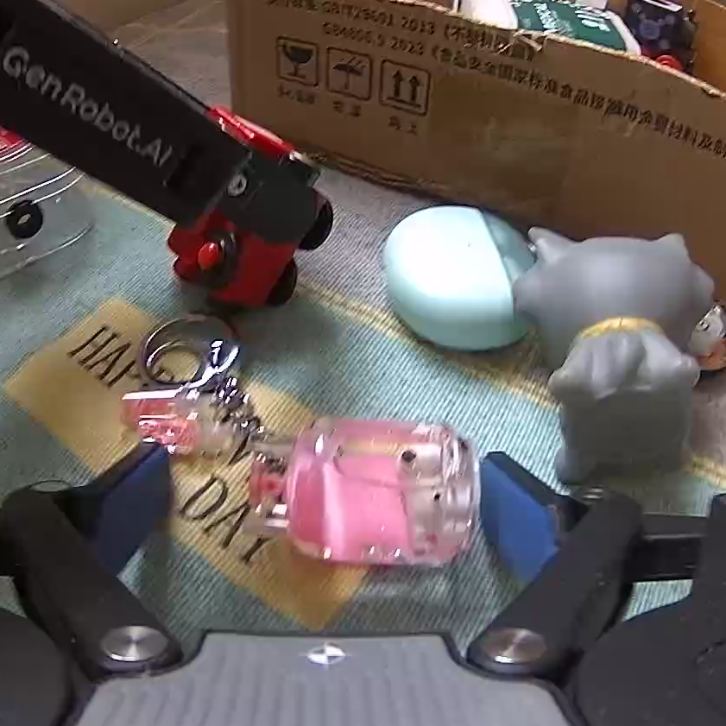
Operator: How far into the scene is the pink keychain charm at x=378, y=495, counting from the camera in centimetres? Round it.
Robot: 12
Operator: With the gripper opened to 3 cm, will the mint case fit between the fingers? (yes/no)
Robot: No
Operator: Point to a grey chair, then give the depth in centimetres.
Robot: Can't see any grey chair
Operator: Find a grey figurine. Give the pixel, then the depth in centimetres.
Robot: x=615, y=339, 14 cm
